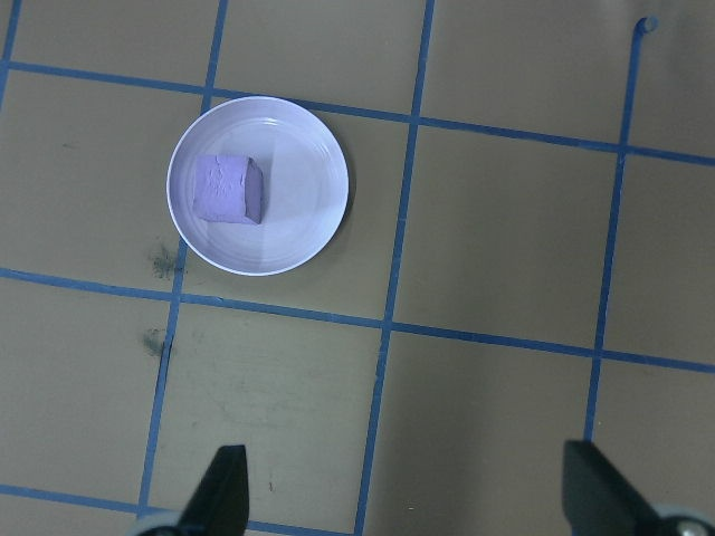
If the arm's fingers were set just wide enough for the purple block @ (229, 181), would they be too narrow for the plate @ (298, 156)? yes
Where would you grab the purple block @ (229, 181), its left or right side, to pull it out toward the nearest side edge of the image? left
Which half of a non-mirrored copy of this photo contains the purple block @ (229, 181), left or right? left
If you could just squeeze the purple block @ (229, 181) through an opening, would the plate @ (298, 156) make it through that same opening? no
